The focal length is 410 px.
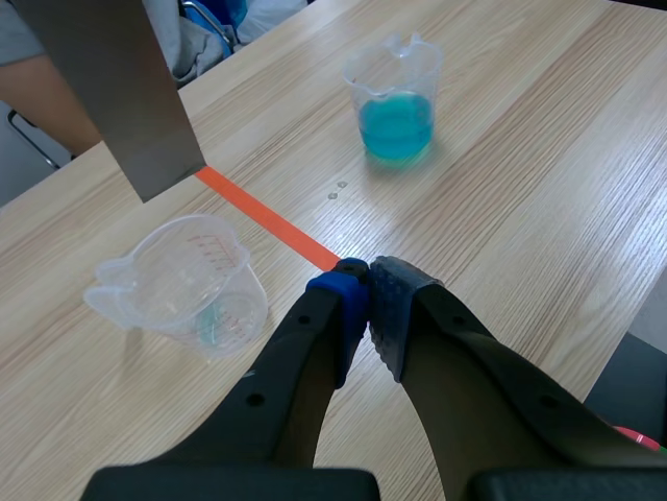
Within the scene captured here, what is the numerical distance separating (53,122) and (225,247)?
0.512 m

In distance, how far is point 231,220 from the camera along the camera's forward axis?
1.380ft

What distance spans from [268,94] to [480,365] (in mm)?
543

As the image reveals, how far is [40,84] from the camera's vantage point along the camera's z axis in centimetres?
60.3

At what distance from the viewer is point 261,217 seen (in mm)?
418

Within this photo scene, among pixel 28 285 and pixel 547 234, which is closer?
pixel 547 234

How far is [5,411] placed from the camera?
0.339 meters

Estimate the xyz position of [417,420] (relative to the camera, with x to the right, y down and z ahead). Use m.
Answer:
(0.057, 0.113, 0.287)

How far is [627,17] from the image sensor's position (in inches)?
20.22

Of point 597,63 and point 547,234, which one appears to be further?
point 597,63

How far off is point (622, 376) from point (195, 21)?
1127mm

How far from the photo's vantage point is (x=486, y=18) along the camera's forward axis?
56.1 cm

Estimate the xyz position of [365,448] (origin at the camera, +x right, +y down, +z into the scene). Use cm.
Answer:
(2.0, 13.2, 28.3)

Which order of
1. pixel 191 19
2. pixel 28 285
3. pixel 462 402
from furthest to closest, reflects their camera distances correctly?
pixel 191 19
pixel 28 285
pixel 462 402

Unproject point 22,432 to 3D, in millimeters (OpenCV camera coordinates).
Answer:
(-253, 140, 327)

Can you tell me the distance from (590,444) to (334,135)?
1.501ft

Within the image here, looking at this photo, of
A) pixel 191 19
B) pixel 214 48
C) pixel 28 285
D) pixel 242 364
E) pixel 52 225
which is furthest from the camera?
pixel 191 19

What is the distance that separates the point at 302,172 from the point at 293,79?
18.2cm

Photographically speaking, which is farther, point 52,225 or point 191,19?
point 191,19

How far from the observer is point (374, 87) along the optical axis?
0.435 m

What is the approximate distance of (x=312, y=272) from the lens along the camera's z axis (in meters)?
0.371

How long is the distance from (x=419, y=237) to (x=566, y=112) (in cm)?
22.9

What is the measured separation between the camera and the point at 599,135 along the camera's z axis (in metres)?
0.411
